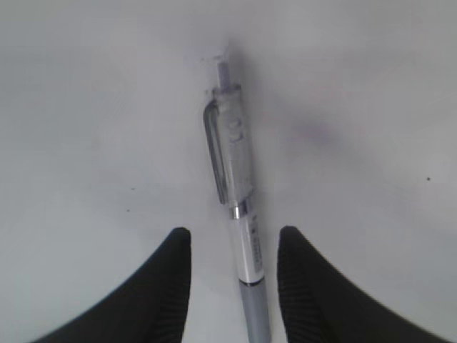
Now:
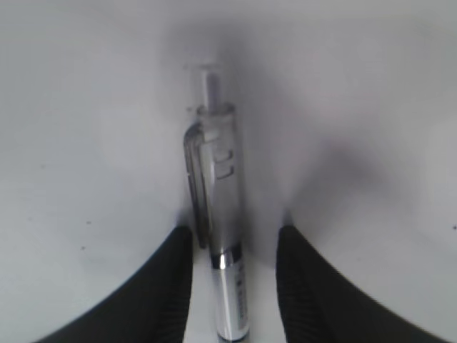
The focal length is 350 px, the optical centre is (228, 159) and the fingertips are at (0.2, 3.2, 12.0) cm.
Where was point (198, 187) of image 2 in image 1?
[215, 151]
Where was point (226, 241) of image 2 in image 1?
[240, 194]
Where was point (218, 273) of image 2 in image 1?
[235, 222]
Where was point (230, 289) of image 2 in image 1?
[246, 235]
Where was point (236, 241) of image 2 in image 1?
[249, 194]
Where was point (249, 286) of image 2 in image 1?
[262, 235]
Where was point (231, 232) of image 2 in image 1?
[244, 187]
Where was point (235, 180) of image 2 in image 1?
[245, 144]
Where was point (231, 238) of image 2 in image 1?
[244, 192]
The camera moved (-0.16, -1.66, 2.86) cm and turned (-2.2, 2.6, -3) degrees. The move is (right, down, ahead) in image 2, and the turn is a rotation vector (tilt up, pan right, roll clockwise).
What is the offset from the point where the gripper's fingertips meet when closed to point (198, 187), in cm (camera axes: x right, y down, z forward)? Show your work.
In image 1: (215, 151)
Lens distortion: small
With the camera's turn undone = (215, 151) rotated by (2.2, -2.6, 3) degrees = (200, 136)
Parallax in y = 136 - 187 = -51 px
Pixels from centre = 136 - 159 = -23 px
Depth = (focal length * move down - pixels from centre * move ahead) / parallax = (350 * (-1.66) - (-23) * 2.86) / (-51) = (-581 - (-65.78)) / (-51) = -515.22 / (-51) = 10.1 cm
Right of the camera = (x - centre x) * depth / focal length = (198 - 228) * 10.1 / 350 = -0.9 cm
Down from the camera = (y - centre y) * depth / focal length = (187 - 159) * 10.1 / 350 = 0.8 cm
From the fingertips = (right, down, depth) - fingertips = (-0.9, 0.8, 10.1) - (0.2, 3.2, 12.0) = (-1.1, -2.4, -1.9) cm
Would closing now pinch that exact spot? no
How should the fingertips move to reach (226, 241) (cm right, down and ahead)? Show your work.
In image 1: (240, 194)
Lens distortion: small
With the camera's turn undone = (240, 194) rotated by (2.2, -2.6, 3) degrees = (223, 181)
Parallax in y = 181 - 241 = -60 px
Pixels from centre = 181 - 159 = 22 px
Depth = (focal length * move down - pixels from centre * move ahead) / parallax = (350 * (-1.66) - 22 * 2.86) / (-60) = (-581 - 62.92) / (-60) = -643.92 / (-60) = 10.7 cm
Right of the camera = (x - centre x) * depth / focal length = (226 - 228) * 10.7 / 350 = -0.1 cm
Down from the camera = (y - centre y) * depth / focal length = (241 - 159) * 10.7 / 350 = 2.5 cm
From the fingertips = (right, down, depth) - fingertips = (-0.1, 2.5, 10.7) - (0.2, 3.2, 12.0) = (-0.3, -0.7, -1.3) cm
Would closing now pinch that exact spot? maybe
